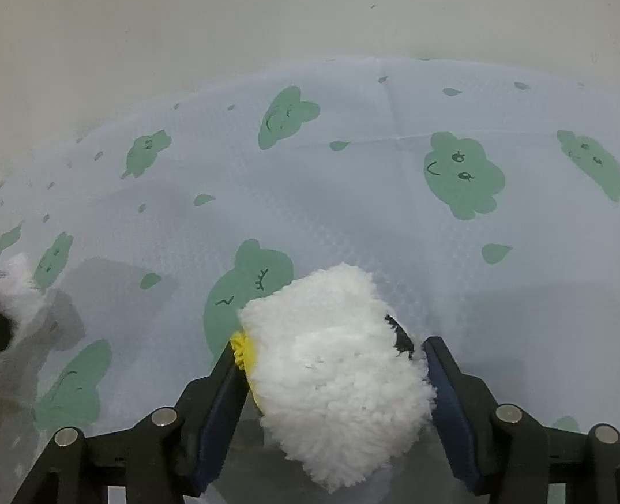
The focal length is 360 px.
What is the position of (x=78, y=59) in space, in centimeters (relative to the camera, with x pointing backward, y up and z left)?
(-27.1, 19.8, 24.4)

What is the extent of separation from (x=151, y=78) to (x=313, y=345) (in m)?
0.320

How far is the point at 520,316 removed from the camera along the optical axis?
11.7 centimetres

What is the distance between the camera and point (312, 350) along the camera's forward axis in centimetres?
8.9

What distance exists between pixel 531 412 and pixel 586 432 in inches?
0.94

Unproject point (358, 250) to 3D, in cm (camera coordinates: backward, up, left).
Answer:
(-15.4, 0.1, -2.1)

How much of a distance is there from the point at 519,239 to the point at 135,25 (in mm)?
346

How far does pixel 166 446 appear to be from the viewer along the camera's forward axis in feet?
0.219

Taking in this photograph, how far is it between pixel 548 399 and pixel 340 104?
0.718 ft

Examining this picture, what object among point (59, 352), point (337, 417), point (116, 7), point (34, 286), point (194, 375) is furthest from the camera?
point (116, 7)

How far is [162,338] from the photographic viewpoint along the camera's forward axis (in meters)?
0.149

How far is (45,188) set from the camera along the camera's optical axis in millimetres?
300

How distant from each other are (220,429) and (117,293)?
4.99 inches

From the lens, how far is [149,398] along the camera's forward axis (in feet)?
0.427

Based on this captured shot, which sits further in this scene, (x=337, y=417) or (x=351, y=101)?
(x=351, y=101)

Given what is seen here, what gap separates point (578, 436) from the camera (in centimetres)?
6.0

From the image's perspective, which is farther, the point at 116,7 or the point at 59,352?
the point at 116,7

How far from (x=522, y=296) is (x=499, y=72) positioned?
209mm

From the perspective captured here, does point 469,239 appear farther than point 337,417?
Yes

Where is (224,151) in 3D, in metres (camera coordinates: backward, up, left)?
(-0.232, 0.068, 0.059)

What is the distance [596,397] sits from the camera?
8.8 cm

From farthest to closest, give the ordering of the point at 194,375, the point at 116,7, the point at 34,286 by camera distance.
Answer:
the point at 116,7, the point at 34,286, the point at 194,375

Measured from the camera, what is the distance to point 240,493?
0.100m
